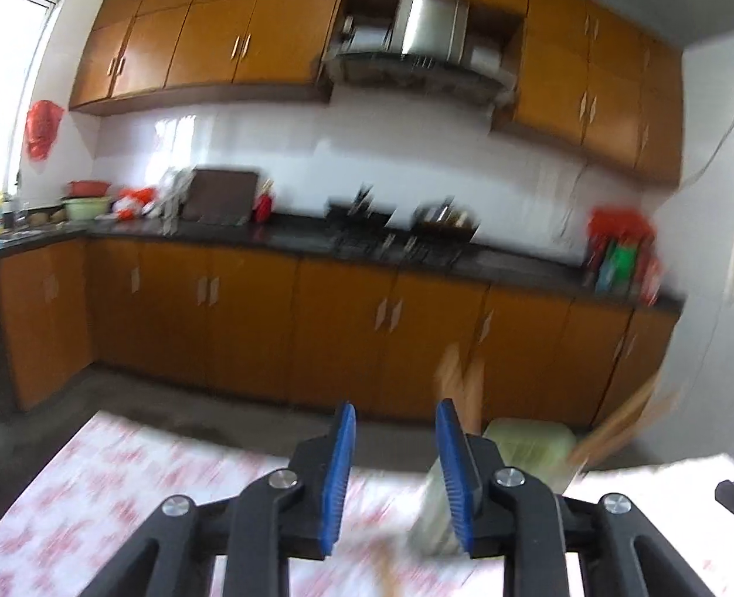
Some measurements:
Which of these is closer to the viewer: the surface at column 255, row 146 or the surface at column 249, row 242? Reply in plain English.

Comparing the surface at column 255, row 146 with the surface at column 249, row 242, the nearer to the camera is the surface at column 249, row 242.

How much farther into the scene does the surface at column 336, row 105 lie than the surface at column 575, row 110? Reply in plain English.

Relative to the camera, the surface at column 336, row 105 is deeper than the surface at column 575, row 110 by 0.38 meters.

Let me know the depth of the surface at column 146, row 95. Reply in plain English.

Measured from the camera, the surface at column 146, row 95 is 1.40 meters away.

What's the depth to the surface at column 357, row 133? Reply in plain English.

The surface at column 357, row 133 is at a depth of 1.74 meters.

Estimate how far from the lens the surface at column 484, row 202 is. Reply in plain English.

In this image, the depth of the surface at column 484, row 202 is roughly 1.81 meters.

